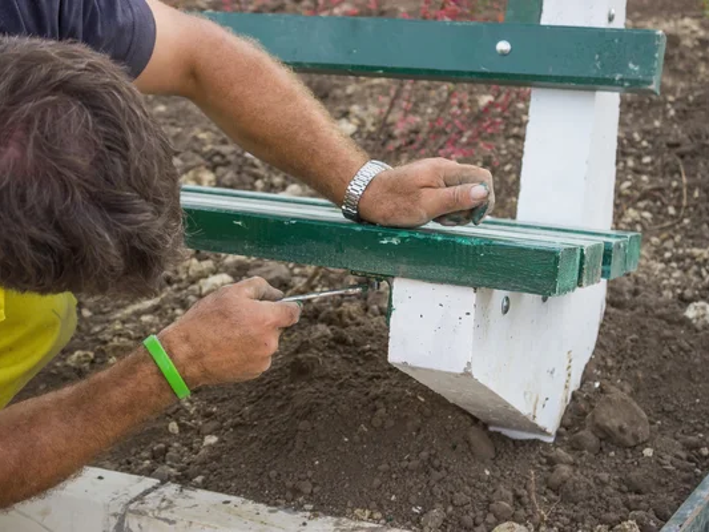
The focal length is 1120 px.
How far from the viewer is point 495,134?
3828 mm

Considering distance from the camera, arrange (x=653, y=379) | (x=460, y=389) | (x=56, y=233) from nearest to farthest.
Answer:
(x=56, y=233) → (x=460, y=389) → (x=653, y=379)

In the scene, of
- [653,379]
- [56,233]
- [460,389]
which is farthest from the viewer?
[653,379]

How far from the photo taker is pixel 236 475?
98.4 inches

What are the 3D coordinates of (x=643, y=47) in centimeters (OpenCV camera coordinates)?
(64, -48, 247)

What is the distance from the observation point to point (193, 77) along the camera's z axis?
101 inches

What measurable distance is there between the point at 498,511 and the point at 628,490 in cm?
30

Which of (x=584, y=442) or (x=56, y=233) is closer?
(x=56, y=233)

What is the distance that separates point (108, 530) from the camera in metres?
2.37

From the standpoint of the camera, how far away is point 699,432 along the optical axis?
2572 mm

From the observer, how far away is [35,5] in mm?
2229

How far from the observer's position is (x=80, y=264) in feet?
6.11

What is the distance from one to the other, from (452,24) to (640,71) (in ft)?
1.51

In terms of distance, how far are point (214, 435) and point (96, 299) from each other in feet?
2.98

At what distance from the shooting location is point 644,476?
240 cm

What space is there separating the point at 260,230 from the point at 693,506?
1001 millimetres

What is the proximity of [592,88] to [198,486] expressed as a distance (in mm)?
1271

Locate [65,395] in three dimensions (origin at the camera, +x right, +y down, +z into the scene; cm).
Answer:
(-53, 24, 206)

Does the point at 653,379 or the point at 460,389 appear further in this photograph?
the point at 653,379

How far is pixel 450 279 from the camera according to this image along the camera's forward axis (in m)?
2.00

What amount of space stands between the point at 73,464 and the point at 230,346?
36 cm

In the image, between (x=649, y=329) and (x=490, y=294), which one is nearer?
(x=490, y=294)

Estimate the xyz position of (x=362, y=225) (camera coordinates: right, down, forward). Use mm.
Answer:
(15, -77, 2111)
